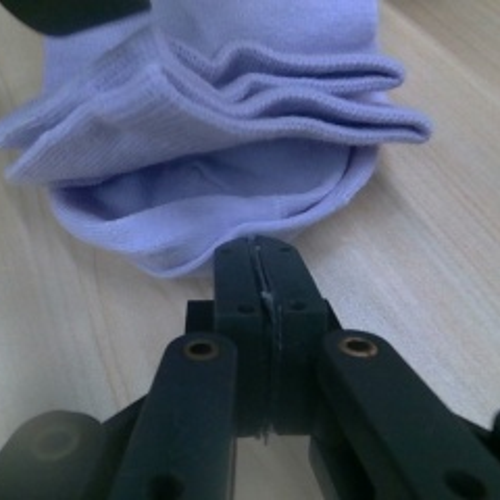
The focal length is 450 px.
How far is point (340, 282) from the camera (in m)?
0.110
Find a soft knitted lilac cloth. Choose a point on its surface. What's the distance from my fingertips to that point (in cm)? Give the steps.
Where the fingertips would meet: at (247, 276), depth ≈ 11.2 cm
Soft knitted lilac cloth: at (207, 119), depth ≈ 9.4 cm
Forward = object depth - fingertip depth = 9.4 - 11.2 = -1.8 cm
Right of the fingertips ≈ -1.0 cm
Down from the fingertips ≈ -3.3 cm
Distance = √(forward² + right² + down²) = √((-1.8)² + (-1.0)² + (-3.3)²) = 3.9 cm
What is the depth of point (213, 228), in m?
0.102
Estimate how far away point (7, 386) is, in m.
0.111
